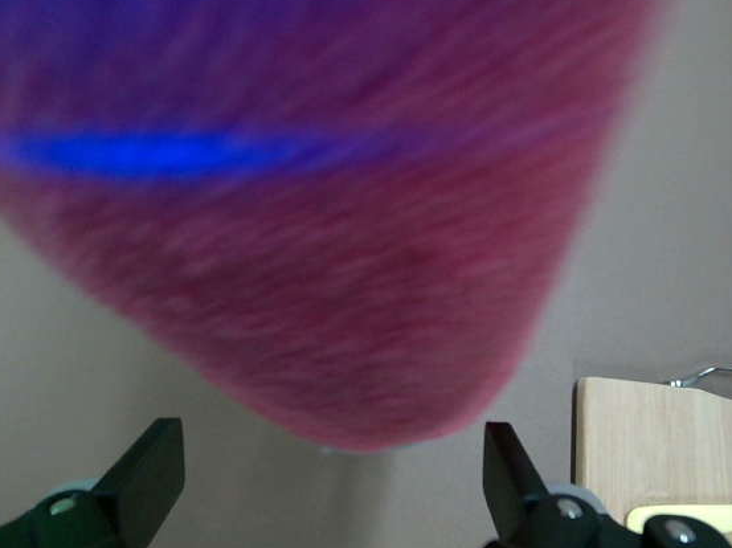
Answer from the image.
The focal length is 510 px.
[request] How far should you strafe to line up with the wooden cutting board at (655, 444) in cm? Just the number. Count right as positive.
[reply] +20.0
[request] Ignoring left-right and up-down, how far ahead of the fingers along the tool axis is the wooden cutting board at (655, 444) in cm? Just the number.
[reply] 16.1
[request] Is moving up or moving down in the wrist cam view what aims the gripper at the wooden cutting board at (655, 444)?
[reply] down
